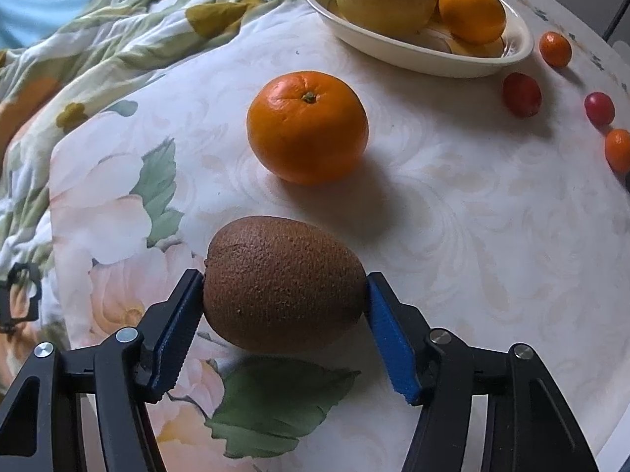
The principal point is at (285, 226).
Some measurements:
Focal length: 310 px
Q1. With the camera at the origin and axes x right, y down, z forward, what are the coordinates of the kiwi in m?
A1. (0.000, 0.028, 0.094)

